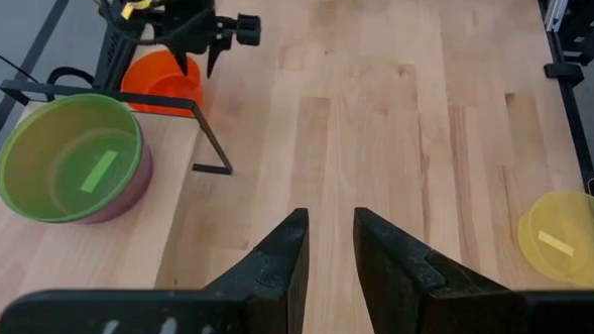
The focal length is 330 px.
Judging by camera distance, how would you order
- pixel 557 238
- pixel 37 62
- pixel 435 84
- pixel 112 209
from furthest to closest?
pixel 37 62 > pixel 435 84 > pixel 557 238 > pixel 112 209

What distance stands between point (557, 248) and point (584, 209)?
0.063 meters

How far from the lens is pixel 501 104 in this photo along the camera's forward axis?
510 mm

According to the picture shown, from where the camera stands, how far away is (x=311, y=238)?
0.437m

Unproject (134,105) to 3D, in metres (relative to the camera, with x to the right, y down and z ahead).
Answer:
(-0.196, -0.074, 0.396)

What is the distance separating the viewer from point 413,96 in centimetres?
52.1

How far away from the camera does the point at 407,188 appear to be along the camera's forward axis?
46.0 centimetres

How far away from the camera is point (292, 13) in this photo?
23.77 inches

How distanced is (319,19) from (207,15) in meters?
0.271

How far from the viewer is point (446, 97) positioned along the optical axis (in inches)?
20.40

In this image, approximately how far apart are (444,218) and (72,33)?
1946mm

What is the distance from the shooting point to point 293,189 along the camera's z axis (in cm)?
46.6

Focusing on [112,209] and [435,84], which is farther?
[435,84]

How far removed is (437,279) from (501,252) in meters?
0.442

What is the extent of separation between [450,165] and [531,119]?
0.162 m

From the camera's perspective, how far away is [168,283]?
0.418 meters

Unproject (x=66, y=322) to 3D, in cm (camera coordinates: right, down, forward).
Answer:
(-2.4, 1.6, 3.5)

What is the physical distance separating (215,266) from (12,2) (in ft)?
7.139

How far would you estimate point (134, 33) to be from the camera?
412mm

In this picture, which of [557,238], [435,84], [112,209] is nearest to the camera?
[112,209]

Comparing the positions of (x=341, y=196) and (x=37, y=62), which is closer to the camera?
(x=341, y=196)

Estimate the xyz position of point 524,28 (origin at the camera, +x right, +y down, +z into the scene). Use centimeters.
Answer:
(40.9, -24.8, 57.2)

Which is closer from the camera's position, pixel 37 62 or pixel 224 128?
pixel 224 128
